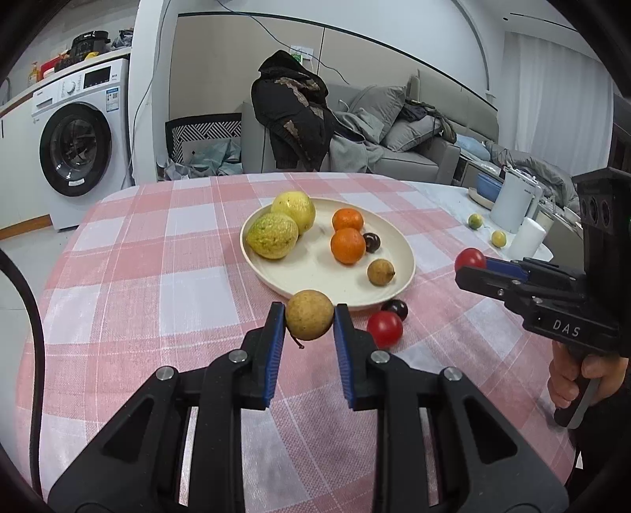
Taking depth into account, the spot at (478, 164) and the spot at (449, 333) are 128.1cm apart.
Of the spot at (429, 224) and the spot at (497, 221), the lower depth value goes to the spot at (429, 224).
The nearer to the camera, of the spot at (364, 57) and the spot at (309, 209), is the spot at (309, 209).
